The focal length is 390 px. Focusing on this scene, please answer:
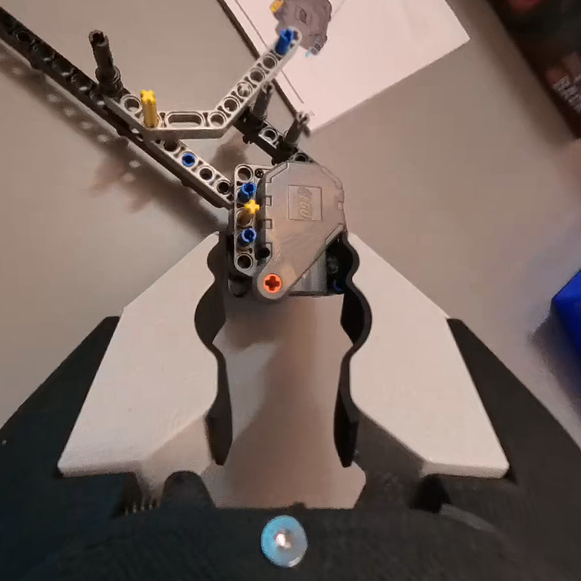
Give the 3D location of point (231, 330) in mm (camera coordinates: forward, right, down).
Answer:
(169, -26, 17)

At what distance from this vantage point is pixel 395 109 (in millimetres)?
207

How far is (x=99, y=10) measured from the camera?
0.161 metres

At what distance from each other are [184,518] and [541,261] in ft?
0.801

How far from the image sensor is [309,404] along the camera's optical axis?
17.7 cm

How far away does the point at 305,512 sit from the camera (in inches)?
2.14

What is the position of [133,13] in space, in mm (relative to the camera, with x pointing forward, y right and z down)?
(166, -70, -124)

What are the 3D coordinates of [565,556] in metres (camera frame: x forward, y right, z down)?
(0.055, 0.037, 0.035)

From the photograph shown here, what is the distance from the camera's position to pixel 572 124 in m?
0.246

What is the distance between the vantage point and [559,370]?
22.6 cm

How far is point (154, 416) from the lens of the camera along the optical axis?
0.230 ft

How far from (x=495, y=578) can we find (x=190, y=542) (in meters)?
0.037

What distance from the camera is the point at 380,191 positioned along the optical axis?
0.199 m

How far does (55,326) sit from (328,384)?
0.116 meters

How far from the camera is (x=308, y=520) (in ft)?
0.175
